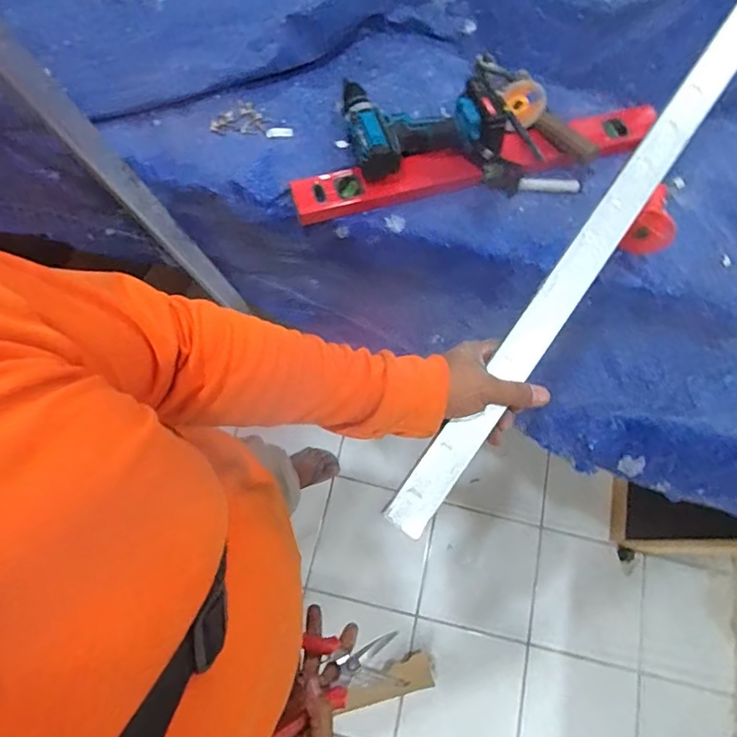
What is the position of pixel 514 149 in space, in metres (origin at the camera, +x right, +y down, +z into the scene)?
(0.221, -0.332, 0.767)

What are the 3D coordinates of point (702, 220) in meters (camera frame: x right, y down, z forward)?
(0.510, -0.227, 0.779)

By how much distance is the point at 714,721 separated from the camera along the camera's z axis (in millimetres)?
1283

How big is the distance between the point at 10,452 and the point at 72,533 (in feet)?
0.128

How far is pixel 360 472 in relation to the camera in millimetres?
1424

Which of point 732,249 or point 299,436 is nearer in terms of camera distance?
point 732,249

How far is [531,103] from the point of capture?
77.4cm

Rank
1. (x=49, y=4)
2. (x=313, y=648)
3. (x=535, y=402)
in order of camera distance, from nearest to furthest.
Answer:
(x=535, y=402)
(x=313, y=648)
(x=49, y=4)

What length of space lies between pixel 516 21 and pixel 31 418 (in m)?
0.908

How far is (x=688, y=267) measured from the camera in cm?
76.2

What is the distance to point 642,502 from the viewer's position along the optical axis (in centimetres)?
133.7

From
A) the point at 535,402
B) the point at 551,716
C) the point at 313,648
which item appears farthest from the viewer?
the point at 551,716

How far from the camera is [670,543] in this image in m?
1.187

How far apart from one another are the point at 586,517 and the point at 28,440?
148.3cm

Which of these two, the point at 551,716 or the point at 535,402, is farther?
the point at 551,716

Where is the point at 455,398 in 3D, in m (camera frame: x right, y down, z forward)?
(0.076, 0.026, 0.446)

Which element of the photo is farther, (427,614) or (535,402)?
(427,614)

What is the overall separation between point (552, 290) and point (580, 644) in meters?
1.214

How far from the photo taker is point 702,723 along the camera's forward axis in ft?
4.237

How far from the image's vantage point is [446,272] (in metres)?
0.777

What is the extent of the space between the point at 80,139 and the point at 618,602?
5.057 feet

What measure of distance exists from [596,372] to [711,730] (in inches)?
43.56

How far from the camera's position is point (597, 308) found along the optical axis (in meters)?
0.780
